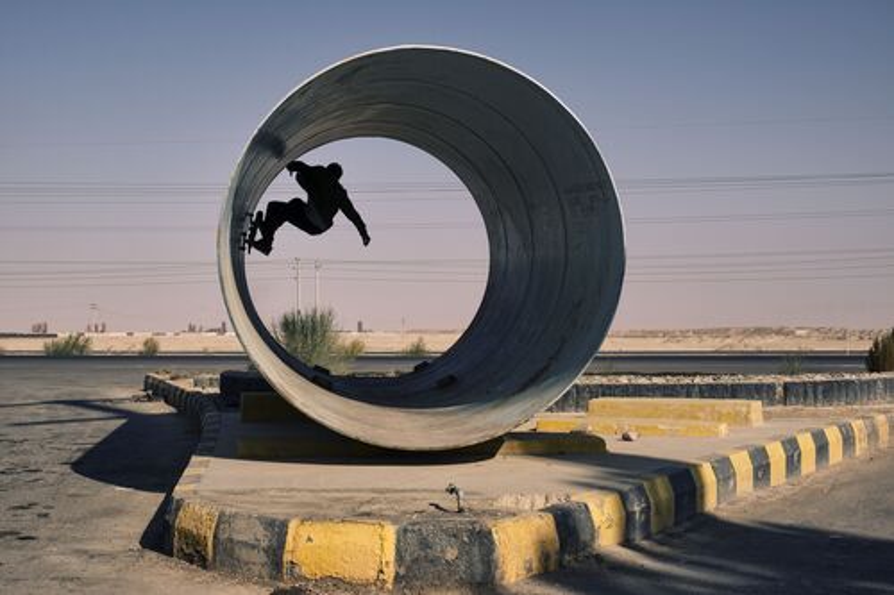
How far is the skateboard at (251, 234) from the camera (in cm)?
928.1
